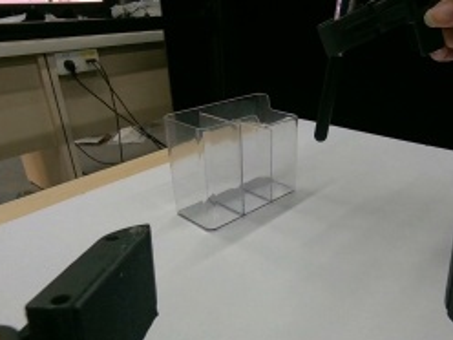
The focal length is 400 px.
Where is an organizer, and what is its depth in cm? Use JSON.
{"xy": [231, 138], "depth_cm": 34.9}
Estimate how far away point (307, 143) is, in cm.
59.4
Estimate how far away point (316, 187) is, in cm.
46.2
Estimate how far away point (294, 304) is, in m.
0.292
